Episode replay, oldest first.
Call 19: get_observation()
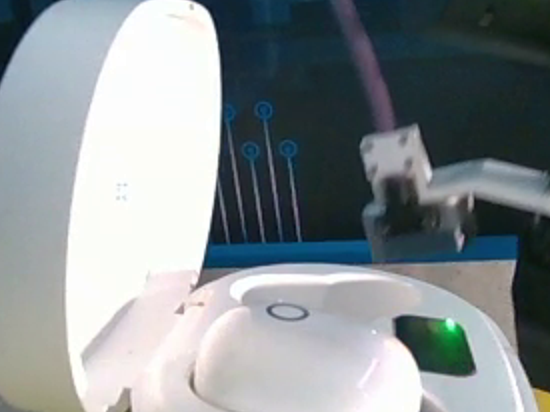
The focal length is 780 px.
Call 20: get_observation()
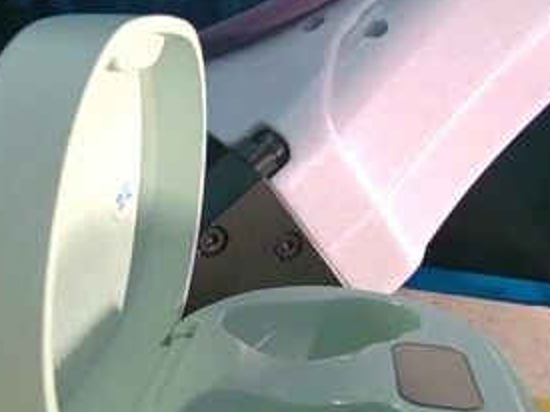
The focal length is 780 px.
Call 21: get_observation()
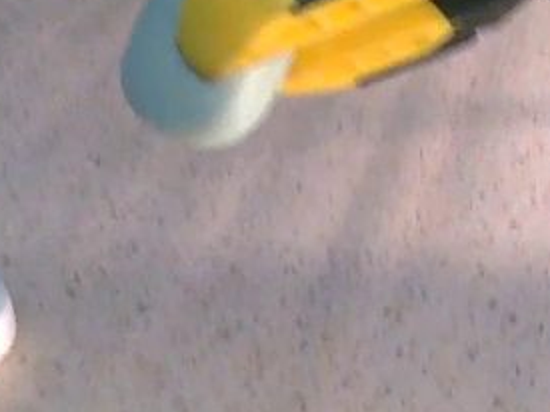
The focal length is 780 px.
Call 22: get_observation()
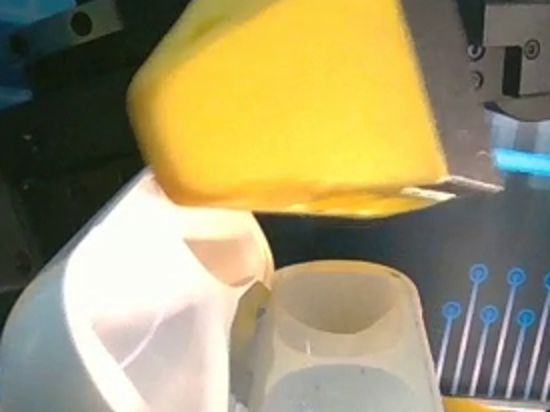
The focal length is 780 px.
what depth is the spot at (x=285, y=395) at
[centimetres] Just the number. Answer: 7.1
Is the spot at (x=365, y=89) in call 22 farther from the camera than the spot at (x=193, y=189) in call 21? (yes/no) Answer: No.
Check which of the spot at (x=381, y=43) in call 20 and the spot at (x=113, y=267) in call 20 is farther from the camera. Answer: spot at (x=381, y=43) in call 20
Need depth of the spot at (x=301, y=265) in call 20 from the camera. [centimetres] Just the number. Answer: 16.2
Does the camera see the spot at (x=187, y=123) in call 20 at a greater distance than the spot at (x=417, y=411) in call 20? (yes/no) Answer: Yes.
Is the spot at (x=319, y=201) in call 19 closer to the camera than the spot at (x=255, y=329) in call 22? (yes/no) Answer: No.
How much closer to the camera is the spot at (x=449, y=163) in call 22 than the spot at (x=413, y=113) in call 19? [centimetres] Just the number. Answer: 59.7
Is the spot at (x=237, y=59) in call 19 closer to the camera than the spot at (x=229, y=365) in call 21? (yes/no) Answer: No.
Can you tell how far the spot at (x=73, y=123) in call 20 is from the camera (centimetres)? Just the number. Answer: 5.7
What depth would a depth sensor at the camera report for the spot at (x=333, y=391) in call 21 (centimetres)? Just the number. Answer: 29.3
